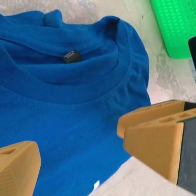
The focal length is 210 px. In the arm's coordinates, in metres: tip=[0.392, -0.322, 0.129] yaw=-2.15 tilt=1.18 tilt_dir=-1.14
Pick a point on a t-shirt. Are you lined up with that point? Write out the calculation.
T-shirt: pixel (32, 91)
Where the gripper would land, going straight down: (5, 155)
Gap right in the image ≈ -0.010 m, after correcting for the viewing angle (in raw pixels, the point is right of the landing spot)
Gap up in the image ≈ 0.040 m
Image right, in the arm's axes = (cos(yaw), sin(yaw)) = (cos(-2.15), sin(-2.15)) = (-0.547, -0.837)
Image up, in the arm's axes = (-sin(yaw), cos(yaw)) = (0.837, -0.547)
Move = gap right × image right + gap up × image up = -0.010 × (-0.547, -0.837) + 0.040 × (0.837, -0.547) = (0.039, -0.014) m
New position = tip + move = (0.392, -0.322) + (0.039, -0.014) = (0.431, -0.336) m
Distance to move = √(0.039² + (-0.014)²) = 0.041 m
Lined up (within 0.02 m)? 0.041 ≥ 0.02, so no
